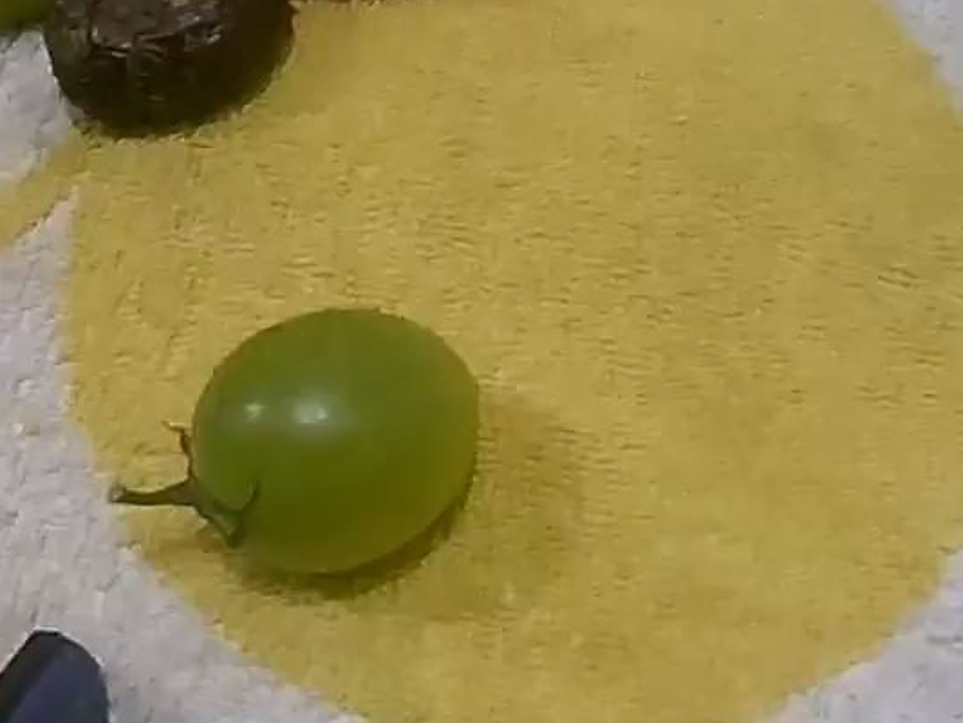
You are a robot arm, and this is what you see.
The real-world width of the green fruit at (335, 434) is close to 1.0 inches.
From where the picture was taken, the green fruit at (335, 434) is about 4.1 inches away.
